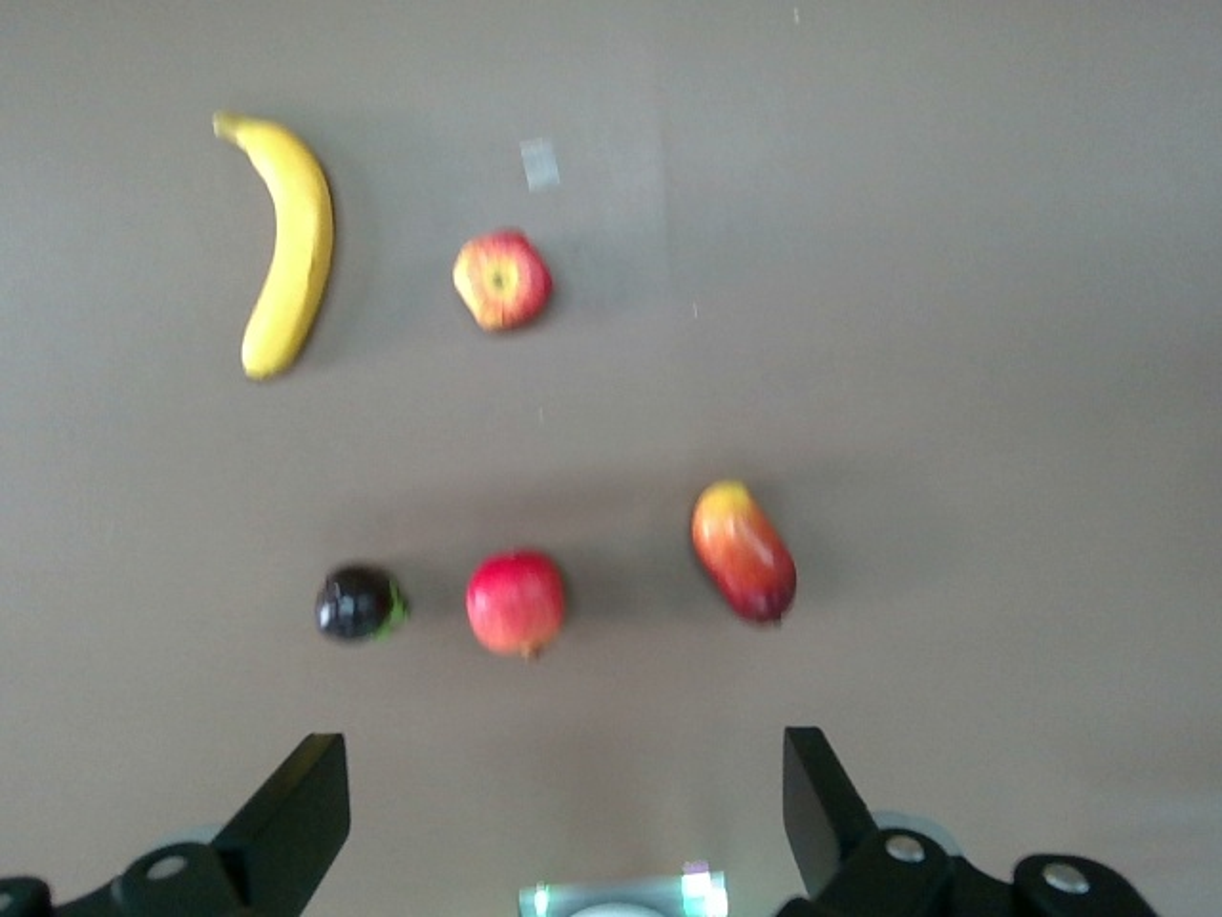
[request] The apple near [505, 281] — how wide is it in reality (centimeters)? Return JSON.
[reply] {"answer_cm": 6.4}
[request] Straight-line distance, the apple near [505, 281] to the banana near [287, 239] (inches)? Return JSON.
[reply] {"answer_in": 6.5}
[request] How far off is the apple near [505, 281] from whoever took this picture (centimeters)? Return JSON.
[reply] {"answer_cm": 52.7}
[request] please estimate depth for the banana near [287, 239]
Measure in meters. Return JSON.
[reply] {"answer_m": 0.536}
